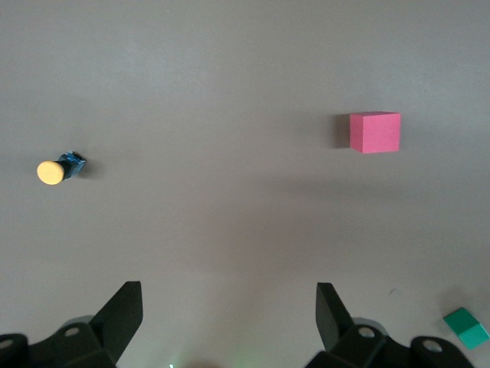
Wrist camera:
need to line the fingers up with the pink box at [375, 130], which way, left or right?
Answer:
Should be right.
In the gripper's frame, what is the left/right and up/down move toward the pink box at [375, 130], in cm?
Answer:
Shift 21.3 cm right and 12.4 cm up.
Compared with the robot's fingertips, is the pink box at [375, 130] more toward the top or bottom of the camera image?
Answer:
The pink box at [375, 130] is closer to the top edge than the robot's fingertips.
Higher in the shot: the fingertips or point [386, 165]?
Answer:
In the shot, point [386, 165] appears higher than the fingertips.
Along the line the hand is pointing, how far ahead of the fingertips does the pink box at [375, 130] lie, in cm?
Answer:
That'd be 31.6 cm.
